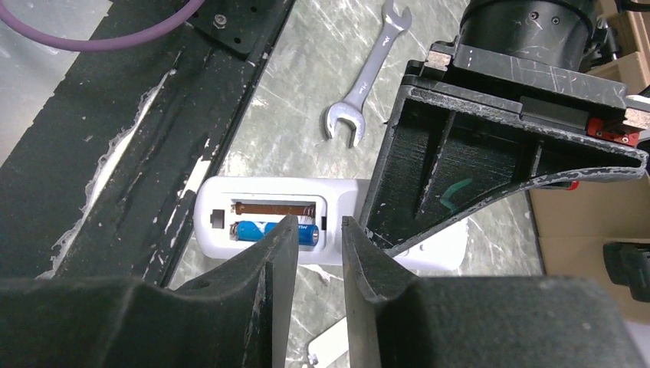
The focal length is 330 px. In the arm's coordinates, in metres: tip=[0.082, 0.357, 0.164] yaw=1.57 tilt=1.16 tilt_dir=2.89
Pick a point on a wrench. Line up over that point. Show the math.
Wrench: pixel (366, 84)
Spot straight below the gripper: (303, 226)
Gap right in the image ≈ 0.135 m
Gap up in the image ≈ 0.177 m
Image right, in the arm's axes = (cos(yaw), sin(yaw)) = (cos(1.57), sin(1.57)) = (0.001, 1.000)
Image up, in the arm's axes = (-sin(yaw), cos(yaw)) = (-1.000, 0.001)
Move = gap right · image right + gap up · image up = 0.135 · (0.001, 1.000) + 0.177 · (-1.000, 0.001) = (-0.177, 0.135) m
Goal = tip + move = (0.082, 0.357) + (-0.177, 0.135) = (-0.095, 0.492) m
Length of the move = √((-0.177)² + 0.135²) = 0.223 m
Lined up to begin with (within 0.02 m)? 0.223 ≥ 0.02, so no
